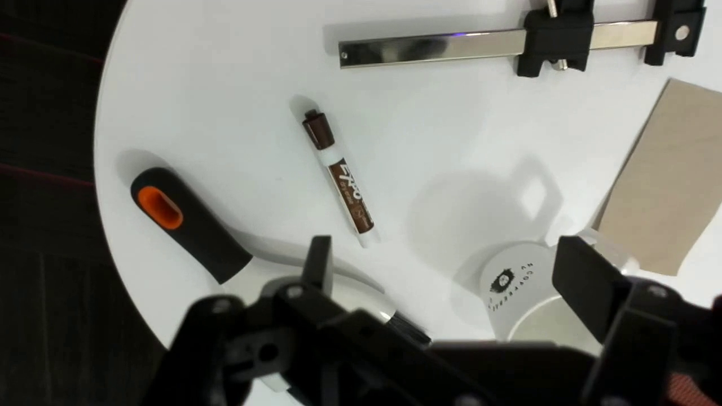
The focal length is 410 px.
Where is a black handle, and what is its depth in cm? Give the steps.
Position in the image: (164, 198)
Opposite edges: (140, 174), (237, 271)
Span in the image = √((237 - 140)² + (271 - 174)²) = 137 px
Real span ≈ 10.3 cm
Distance from the camera = focal length × real span / span in the image = 410 × 10.3 / 137 = 30.8 cm
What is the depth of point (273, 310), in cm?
11.2
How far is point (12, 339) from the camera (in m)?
1.299
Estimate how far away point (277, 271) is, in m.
0.339
